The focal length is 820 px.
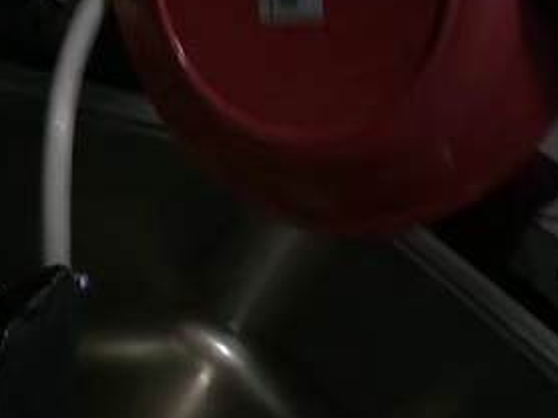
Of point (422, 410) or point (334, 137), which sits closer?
point (334, 137)

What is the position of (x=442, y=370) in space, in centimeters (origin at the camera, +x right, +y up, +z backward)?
(12.3, -12.0, -62.1)

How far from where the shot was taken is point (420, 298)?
637 mm

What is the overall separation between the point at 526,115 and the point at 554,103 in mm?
11

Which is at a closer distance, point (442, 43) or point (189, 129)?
point (442, 43)

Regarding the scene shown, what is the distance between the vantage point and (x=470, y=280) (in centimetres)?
63.1

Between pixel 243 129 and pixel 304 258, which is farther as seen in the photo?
pixel 304 258

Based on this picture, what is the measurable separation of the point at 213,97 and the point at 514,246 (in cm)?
48.0

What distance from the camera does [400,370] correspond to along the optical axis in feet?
2.092

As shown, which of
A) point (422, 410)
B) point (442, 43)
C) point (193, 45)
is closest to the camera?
point (442, 43)

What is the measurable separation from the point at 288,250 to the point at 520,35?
0.400 metres

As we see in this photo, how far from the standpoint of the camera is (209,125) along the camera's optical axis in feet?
1.164

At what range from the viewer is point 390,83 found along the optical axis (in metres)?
0.304

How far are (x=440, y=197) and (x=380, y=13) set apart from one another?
0.074m

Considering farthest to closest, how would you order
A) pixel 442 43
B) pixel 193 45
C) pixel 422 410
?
1. pixel 422 410
2. pixel 193 45
3. pixel 442 43

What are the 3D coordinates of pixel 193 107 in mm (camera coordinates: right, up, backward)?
(-37, 45, -357)

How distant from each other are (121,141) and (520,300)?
1.068 ft

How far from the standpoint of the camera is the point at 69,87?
0.362 meters

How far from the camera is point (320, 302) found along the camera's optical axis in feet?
2.216

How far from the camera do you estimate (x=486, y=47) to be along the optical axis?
286mm

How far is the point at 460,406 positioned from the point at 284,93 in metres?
0.364

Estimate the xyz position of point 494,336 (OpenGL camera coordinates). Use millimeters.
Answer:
(158, -92, -605)

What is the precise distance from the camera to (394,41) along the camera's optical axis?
11.87 inches
